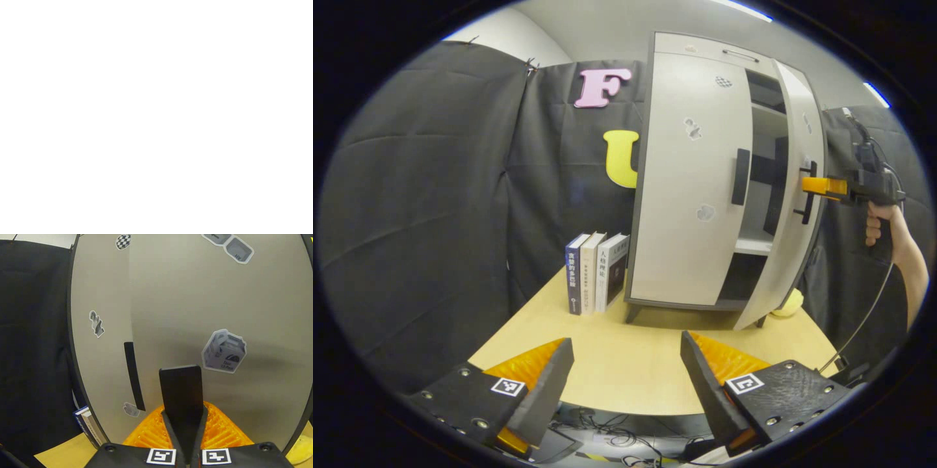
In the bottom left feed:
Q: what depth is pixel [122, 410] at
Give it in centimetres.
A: 41.2
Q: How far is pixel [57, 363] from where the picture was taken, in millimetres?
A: 987
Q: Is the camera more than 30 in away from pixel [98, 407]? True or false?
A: false
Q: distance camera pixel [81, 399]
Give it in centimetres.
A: 103.2
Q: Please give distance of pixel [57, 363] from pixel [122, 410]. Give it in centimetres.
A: 83.2
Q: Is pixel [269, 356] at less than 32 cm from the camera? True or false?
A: true
